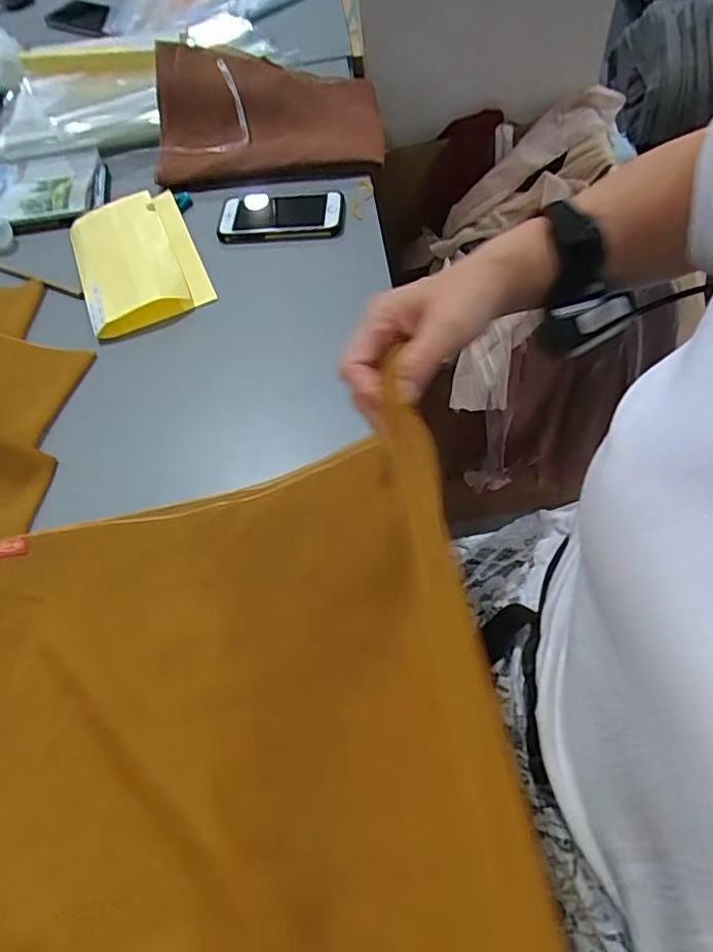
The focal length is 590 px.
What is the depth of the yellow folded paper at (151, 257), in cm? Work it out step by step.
Opposite edges: (111, 202), (160, 324)
True size ~ 14.0 cm
Size in pixels = sqrt((160 - 111)**2 + (324 - 202)**2) = 131 px
Depth = focal length * true size / size in pixels = 590 * 14.0 / 131 = 63.1 cm
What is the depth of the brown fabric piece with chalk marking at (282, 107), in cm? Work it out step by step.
Opposite edges: (159, 119), (381, 119)
True size ~ 26.5 cm
Size in pixels = 381 - 159 = 222 px
Depth = focal length * true size / size in pixels = 590 * 26.5 / 222 = 70.4 cm
